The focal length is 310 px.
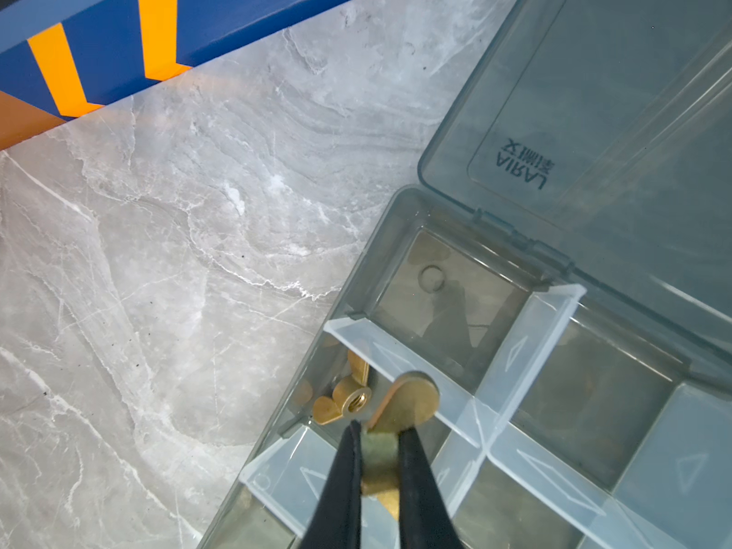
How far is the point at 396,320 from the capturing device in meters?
0.17

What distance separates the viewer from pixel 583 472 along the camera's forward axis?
0.14 m

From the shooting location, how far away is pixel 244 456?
0.646 feet

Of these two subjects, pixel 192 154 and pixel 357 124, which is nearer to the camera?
pixel 357 124

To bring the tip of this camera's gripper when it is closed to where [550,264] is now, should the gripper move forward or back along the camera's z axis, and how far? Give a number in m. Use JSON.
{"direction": "forward", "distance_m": 0.020}

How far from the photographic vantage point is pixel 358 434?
0.09m

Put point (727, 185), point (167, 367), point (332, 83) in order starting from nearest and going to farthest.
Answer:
point (727, 185) → point (332, 83) → point (167, 367)

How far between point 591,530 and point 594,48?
0.664 ft

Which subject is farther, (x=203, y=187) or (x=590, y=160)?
(x=203, y=187)

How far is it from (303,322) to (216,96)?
16.0cm

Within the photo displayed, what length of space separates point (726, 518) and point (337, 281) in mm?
174

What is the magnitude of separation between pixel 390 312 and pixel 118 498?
0.730ft

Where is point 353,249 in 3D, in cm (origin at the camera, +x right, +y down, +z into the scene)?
(-0.7, -1.4, 18.5)

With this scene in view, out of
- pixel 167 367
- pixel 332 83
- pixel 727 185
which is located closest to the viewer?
pixel 727 185

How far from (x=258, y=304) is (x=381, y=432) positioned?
5.29 inches

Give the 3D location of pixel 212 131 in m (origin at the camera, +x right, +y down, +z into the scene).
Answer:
(-0.105, -0.092, 0.217)

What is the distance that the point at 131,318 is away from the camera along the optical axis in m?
0.23

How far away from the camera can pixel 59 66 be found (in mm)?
212

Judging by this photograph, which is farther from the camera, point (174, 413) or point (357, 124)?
point (174, 413)

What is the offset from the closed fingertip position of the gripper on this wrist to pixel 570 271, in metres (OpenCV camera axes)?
(0.074, -0.049, 0.018)

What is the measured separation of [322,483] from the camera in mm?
144

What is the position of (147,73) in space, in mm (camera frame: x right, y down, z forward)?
(-158, -137, 228)

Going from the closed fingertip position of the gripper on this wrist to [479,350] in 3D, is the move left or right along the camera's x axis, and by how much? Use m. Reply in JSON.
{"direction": "right", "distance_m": 0.057}

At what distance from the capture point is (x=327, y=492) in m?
0.07

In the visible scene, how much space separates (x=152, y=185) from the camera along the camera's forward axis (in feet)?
0.75

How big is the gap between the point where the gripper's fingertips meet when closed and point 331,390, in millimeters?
87

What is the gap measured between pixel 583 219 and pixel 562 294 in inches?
2.44
